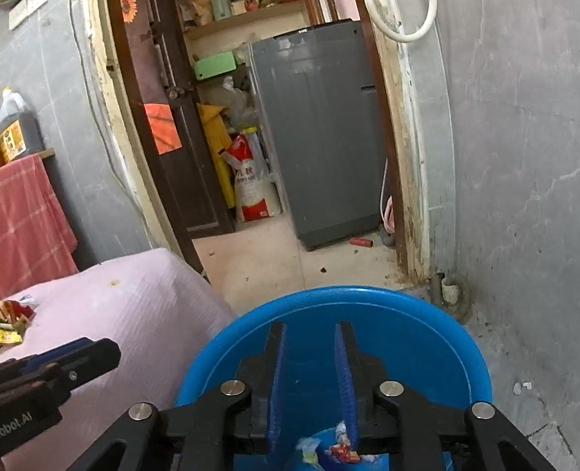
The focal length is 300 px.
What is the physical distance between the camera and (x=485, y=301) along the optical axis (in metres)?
0.687

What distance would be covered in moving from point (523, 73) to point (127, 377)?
681 millimetres

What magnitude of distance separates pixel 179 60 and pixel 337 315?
1.518m

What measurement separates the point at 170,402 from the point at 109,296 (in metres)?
0.120

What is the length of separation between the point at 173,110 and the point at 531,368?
1704 millimetres

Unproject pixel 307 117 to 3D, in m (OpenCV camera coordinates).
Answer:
(0.057, -0.419, 1.019)

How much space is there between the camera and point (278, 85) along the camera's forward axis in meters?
0.960

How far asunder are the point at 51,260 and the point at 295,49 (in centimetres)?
98.6

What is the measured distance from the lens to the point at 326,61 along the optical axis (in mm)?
941

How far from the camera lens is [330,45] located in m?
0.917

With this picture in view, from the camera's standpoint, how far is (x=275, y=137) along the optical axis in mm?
1039

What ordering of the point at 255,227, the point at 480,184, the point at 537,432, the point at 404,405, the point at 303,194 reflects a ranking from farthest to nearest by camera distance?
the point at 255,227
the point at 303,194
the point at 480,184
the point at 537,432
the point at 404,405

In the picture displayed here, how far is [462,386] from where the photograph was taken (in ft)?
0.667

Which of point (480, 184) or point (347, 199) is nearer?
point (480, 184)

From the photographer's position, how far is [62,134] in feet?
2.051

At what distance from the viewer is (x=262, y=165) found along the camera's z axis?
1633 millimetres

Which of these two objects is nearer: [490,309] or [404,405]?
[404,405]

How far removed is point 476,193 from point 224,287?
964 millimetres

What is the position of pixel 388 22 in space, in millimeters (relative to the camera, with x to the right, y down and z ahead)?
(229, -525, 576)

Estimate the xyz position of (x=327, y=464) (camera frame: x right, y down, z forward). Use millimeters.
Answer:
(51, 335, 350)

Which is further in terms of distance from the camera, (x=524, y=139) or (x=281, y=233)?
(x=281, y=233)

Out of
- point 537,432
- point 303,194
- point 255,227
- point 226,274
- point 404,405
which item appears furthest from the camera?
point 255,227

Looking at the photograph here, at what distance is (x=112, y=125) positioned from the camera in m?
0.650
